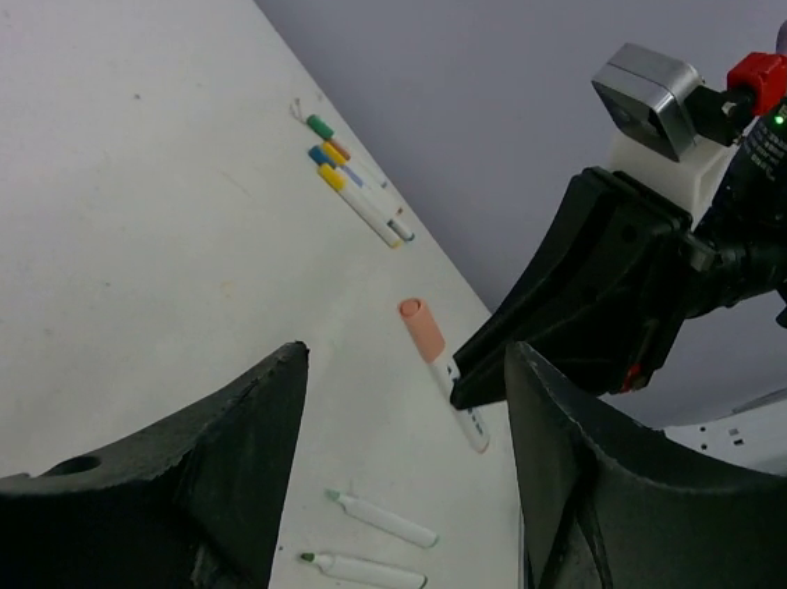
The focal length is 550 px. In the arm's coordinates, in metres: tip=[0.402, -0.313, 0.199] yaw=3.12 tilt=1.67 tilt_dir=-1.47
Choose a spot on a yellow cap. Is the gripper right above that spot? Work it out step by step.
Yellow cap: pixel (337, 181)
Spot straight below the gripper: (65, 543)
Error right in the picture ~ 0.078 m
Error up in the picture ~ 0.381 m
Picture right, in the arm's axes = (cos(yaw), sin(yaw)) = (cos(3.12), sin(3.12)) = (-1.000, 0.022)
Picture up, in the arm's axes = (-sin(yaw), cos(yaw)) = (-0.022, -1.000)
Move = error right * picture right + error up * picture up = 0.078 * (-1.000, 0.022) + 0.381 * (-0.022, -1.000) = (-0.086, -0.379) m
New position = tip + move = (0.402, -0.313) + (-0.086, -0.379) = (0.316, -0.692) m
Distance to move = sqrt((-0.086)**2 + (-0.379)**2) = 0.389 m
Lined up (within 0.02 m)? 0.389 >= 0.02, so no
